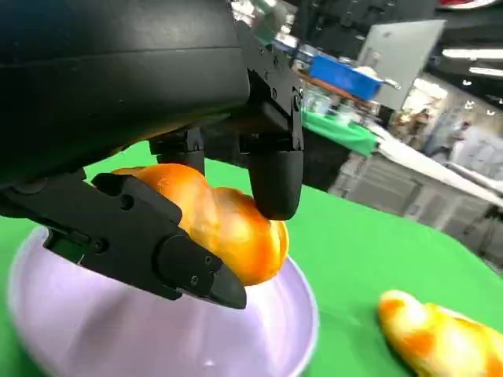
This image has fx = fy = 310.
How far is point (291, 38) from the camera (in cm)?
247.4
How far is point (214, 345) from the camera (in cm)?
19.7
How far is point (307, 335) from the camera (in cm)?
20.6
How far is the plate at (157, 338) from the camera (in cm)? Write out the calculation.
True size ≈ 17.5 cm
Edge pixels: (8, 297), (316, 336)
Size in the image = √((316 − 8)² + (336 − 297)²) = 310 px
Depth = focal length × true size ÷ size in the image = 310 × 17.5 ÷ 310 = 17.5 cm
